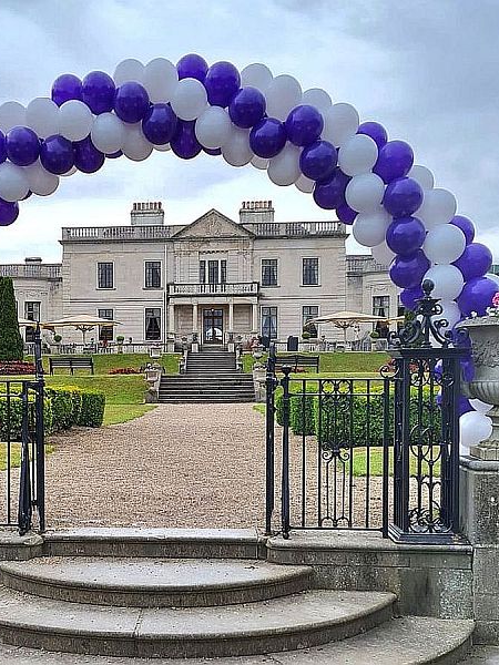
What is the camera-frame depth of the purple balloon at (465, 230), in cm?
617.6
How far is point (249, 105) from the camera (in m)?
6.16
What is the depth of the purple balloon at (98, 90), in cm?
630.9
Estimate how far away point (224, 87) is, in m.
6.23
